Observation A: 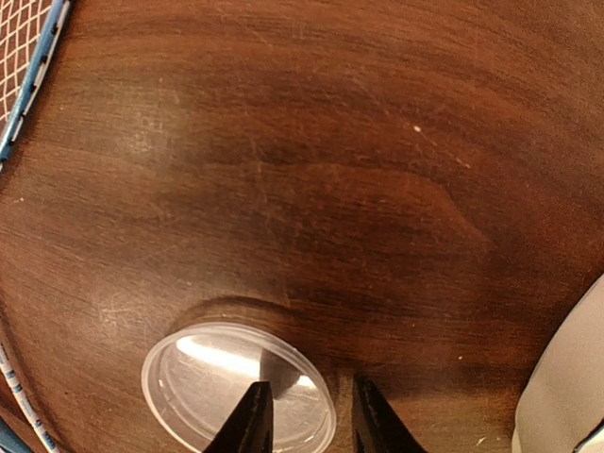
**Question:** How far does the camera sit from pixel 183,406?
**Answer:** 4.0 inches

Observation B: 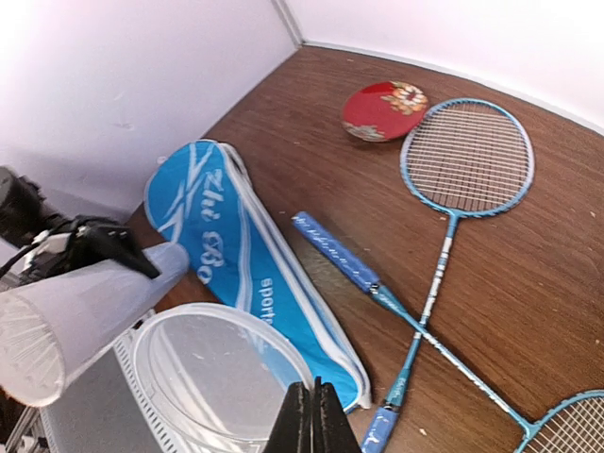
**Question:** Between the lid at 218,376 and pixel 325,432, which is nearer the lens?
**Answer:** Pixel 325,432

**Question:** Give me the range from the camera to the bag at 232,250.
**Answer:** 20.0 inches

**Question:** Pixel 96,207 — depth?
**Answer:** 27.3 inches

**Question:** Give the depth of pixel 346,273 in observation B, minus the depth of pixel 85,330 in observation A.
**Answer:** 11.9 inches

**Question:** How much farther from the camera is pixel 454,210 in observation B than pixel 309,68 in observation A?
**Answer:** 12.7 inches

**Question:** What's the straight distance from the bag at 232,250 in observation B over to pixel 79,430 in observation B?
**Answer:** 20.6 inches

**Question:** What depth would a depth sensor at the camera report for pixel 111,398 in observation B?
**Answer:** 18.2 inches

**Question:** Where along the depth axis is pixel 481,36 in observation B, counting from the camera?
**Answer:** 17.2 inches

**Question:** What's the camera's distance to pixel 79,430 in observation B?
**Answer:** 17.7 inches

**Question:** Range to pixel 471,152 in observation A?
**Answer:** 3.0 inches

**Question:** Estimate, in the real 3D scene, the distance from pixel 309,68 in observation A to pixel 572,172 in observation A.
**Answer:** 3.3 inches

